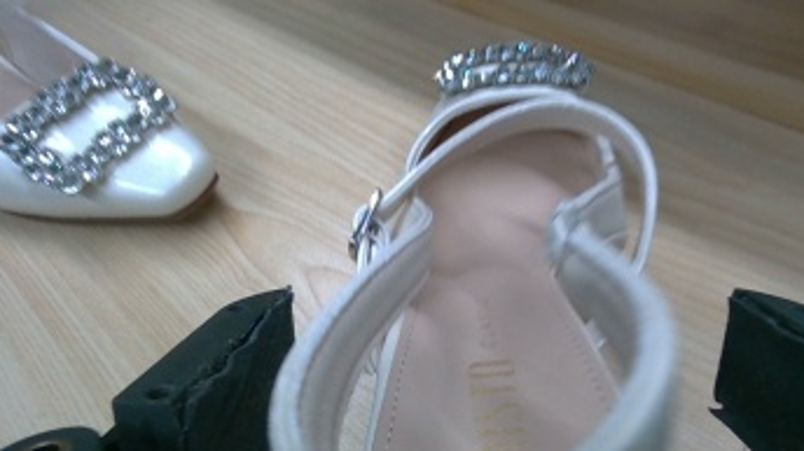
(1) Packing a shelf left to right in the order shown in the photo, does the jewelled buckle at pixel [64, 174] go in after or before the shoe at pixel [468, 435]?
Solution: before
(2) When the shoe at pixel [468, 435] is pulled away from the jewelled buckle at pixel [64, 174], which side of the shoe at pixel [468, 435] goes first, right or left?
Solution: right
(3) Reading the image from its top edge downward, does the jewelled buckle at pixel [64, 174] come after the shoe at pixel [468, 435]?
Solution: no
